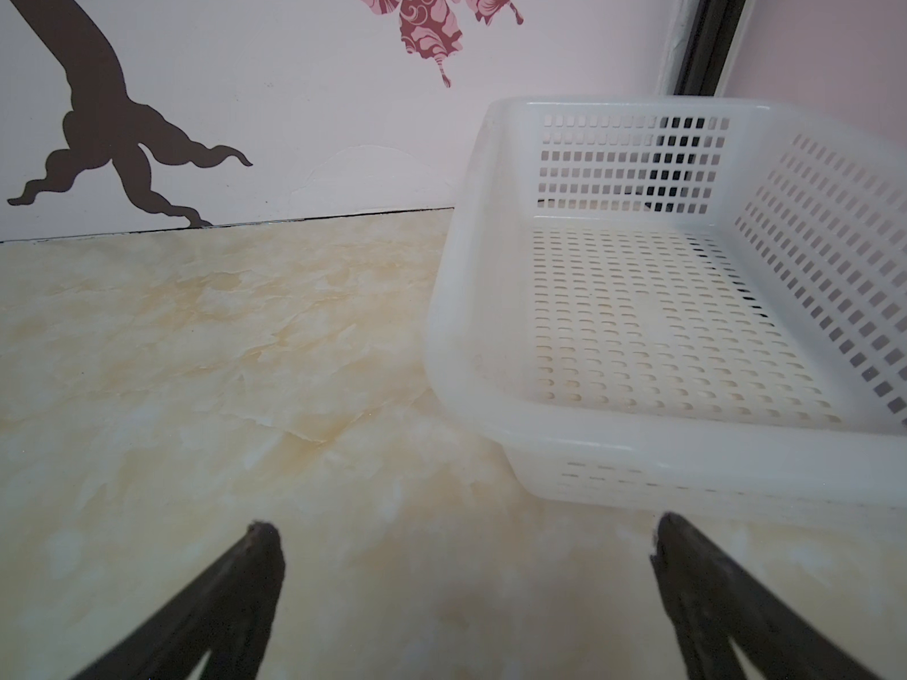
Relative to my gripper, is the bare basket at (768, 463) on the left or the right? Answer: right
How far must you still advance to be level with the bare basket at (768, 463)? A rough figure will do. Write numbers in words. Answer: six millimetres
